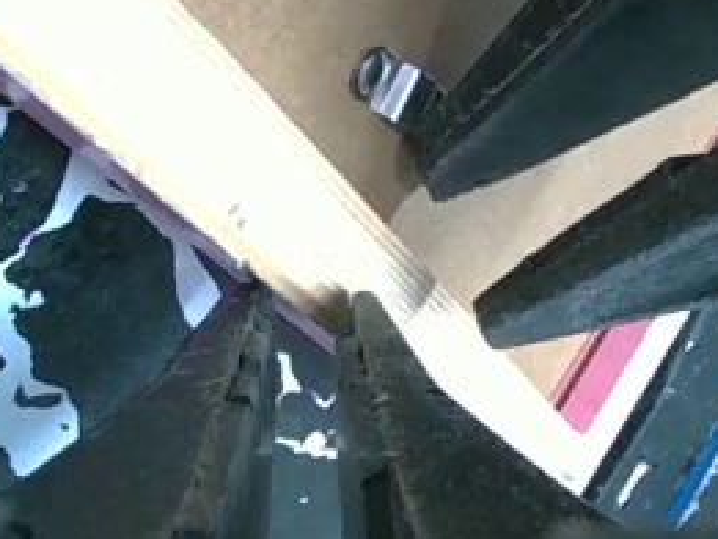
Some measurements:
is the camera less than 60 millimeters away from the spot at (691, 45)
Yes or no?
No
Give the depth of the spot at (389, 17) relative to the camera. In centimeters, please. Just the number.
14.7
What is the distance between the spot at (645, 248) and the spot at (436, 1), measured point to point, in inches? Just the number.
1.8
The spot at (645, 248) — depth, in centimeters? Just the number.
12.7
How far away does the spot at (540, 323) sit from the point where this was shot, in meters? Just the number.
0.146
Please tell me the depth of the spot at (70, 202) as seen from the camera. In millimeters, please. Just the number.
135
